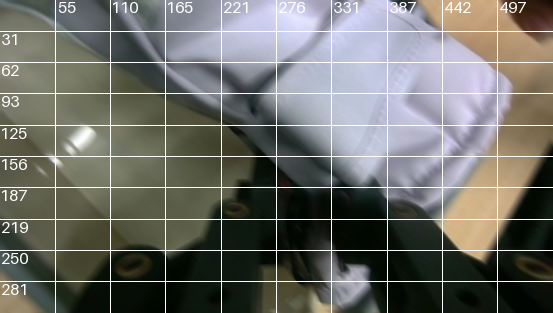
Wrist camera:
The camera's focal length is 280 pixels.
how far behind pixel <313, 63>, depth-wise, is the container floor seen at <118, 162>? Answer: Taking pixel <313, 63> as the reference, the container floor seen at <118, 162> is farther away by 8.8 cm.
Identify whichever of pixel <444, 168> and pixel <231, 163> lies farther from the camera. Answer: Comparing how far pixel <444, 168> and pixel <231, 163> are from the camera, the farther is pixel <231, 163>.
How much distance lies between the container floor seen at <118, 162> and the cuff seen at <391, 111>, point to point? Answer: Straight-line distance, the container floor seen at <118, 162> to the cuff seen at <391, 111>: 15.4 cm.
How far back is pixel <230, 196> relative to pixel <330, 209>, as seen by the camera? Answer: The extra depth of pixel <230, 196> over pixel <330, 209> is 9.3 cm.
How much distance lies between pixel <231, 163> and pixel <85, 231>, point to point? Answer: Measured point to point, pixel <231, 163> and pixel <85, 231> are 8.6 cm apart.
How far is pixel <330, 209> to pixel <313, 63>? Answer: A straight line from pixel <330, 209> to pixel <313, 63> would be 4.3 cm long.
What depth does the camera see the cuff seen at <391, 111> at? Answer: The range from the camera to the cuff seen at <391, 111> is 7.5 cm.
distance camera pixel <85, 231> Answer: The depth of pixel <85, 231> is 14.4 cm.
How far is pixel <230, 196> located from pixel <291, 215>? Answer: Straight-line distance, pixel <230, 196> to pixel <291, 215>: 9.8 cm.
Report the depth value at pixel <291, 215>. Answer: From the lens, pixel <291, 215> is about 8.7 cm away.
